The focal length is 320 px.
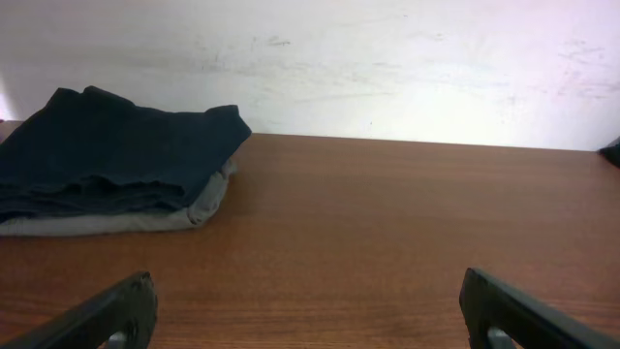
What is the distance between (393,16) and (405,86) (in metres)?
0.121

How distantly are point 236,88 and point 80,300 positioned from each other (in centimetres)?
41.0

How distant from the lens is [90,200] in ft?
1.014

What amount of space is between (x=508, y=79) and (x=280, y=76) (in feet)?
1.366

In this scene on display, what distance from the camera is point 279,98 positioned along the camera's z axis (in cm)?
58.5

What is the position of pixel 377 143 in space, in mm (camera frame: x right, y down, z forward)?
(128, -61, 605)

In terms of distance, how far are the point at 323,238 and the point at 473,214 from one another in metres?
0.214

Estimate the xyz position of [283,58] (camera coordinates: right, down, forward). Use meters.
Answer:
(-0.048, -0.204, 0.549)

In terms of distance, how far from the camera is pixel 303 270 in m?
0.317

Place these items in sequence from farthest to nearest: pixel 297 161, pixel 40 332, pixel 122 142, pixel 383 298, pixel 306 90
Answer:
1. pixel 306 90
2. pixel 297 161
3. pixel 122 142
4. pixel 383 298
5. pixel 40 332

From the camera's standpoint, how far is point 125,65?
55.1 centimetres

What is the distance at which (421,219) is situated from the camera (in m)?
0.404

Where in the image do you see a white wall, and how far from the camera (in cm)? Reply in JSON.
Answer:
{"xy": [387, 58], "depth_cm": 55.1}

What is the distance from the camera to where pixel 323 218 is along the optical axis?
0.392 metres

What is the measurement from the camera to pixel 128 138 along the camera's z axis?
1.325ft

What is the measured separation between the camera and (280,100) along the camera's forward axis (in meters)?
0.588

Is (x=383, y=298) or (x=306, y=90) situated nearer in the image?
(x=383, y=298)

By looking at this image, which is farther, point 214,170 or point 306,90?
point 306,90
